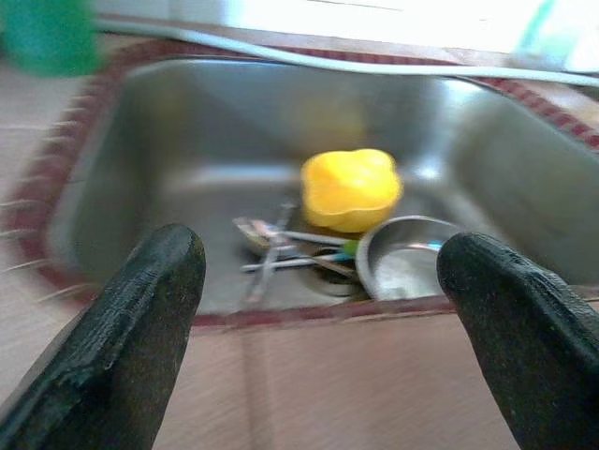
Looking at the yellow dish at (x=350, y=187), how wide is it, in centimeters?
10.9 centimeters
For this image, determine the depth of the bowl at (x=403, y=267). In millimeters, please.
381 millimeters
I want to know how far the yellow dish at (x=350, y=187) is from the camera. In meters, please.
0.409 meters
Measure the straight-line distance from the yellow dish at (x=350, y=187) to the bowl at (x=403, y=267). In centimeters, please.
10.1 centimeters
